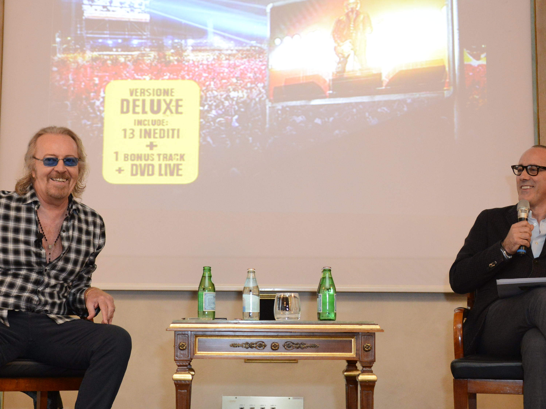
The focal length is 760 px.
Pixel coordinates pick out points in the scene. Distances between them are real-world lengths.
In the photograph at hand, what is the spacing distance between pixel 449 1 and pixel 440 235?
4.01 feet

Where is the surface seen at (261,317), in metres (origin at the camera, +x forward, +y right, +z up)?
(2.54, -0.04, -0.38)

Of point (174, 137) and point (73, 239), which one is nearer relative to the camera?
point (73, 239)

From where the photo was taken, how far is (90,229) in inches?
108

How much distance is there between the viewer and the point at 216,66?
3987 mm

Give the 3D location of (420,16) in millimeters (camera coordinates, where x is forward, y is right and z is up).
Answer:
(4036, 761, 975)

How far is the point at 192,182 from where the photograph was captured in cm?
391

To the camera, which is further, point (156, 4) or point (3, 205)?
point (156, 4)

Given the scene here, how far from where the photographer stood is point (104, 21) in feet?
13.1

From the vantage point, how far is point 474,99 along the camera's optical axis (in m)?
3.98

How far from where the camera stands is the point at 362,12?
159 inches

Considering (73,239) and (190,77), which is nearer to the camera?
(73,239)

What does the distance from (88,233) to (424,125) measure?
1.97 metres

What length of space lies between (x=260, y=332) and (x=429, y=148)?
1969 mm

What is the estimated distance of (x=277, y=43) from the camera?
158 inches

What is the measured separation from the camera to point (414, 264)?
3.88m

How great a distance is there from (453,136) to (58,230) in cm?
215

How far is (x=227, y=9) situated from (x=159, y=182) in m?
0.98

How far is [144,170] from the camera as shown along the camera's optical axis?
154 inches

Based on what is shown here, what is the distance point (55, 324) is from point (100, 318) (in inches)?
19.2

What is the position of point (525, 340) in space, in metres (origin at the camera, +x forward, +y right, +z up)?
(2.58, 0.84, -0.45)
